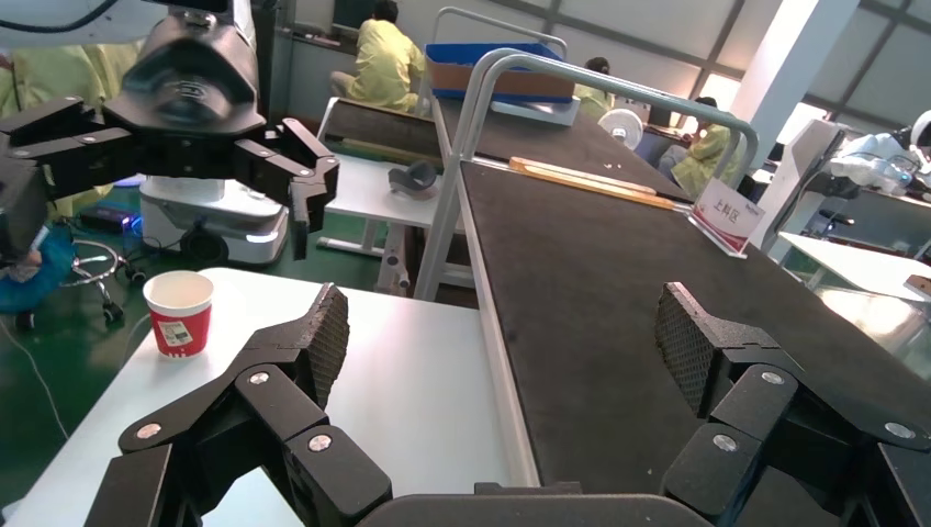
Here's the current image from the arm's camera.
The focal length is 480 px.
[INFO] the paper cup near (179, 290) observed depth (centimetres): 67.1
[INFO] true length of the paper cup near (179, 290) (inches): 4.9
